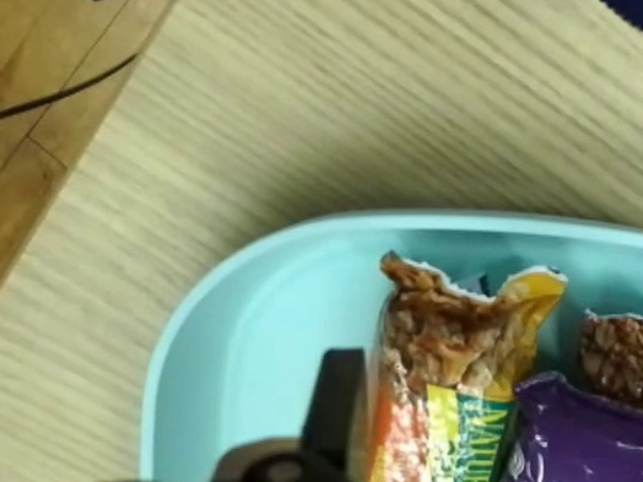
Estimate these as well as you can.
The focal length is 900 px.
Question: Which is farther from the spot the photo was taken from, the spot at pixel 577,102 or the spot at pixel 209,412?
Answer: The spot at pixel 209,412.

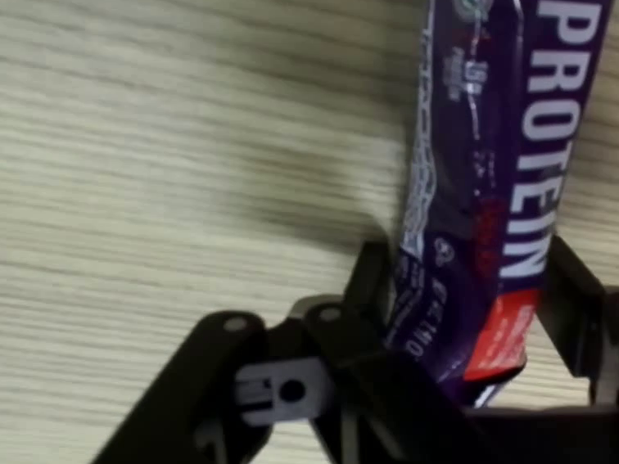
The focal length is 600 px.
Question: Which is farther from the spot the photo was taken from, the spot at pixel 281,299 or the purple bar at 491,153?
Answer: The spot at pixel 281,299.

